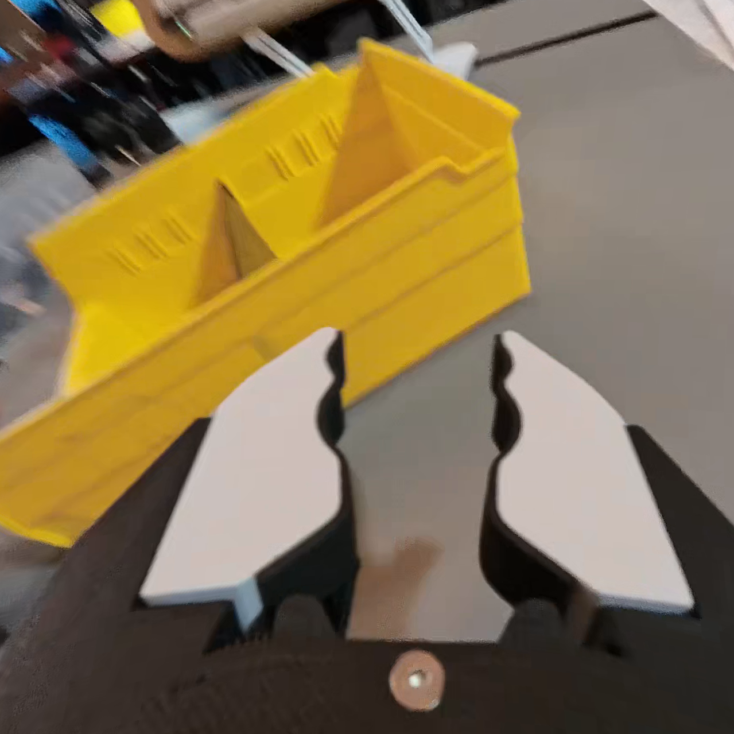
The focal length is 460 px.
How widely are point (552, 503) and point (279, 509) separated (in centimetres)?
4.5

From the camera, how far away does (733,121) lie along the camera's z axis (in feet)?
0.876

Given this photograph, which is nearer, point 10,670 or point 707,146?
point 10,670

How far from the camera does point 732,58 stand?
0.304 meters

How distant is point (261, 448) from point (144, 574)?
0.027 m

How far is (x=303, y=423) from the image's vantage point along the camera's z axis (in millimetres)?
95

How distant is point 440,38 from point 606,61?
28.3 cm

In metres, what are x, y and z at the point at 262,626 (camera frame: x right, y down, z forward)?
(-0.015, 0.038, 0.070)

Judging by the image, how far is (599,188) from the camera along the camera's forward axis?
0.286 metres

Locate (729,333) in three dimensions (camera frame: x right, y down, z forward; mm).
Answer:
(165, -15, 191)

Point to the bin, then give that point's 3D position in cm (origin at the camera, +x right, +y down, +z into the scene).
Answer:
(287, 287), at (-3.1, -3.3, 19.7)

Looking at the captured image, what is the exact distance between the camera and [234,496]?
80 millimetres

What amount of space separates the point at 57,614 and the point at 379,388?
210mm

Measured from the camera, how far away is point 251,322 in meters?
0.203

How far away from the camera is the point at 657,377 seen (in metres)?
0.195

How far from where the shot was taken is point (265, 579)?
2.67 inches
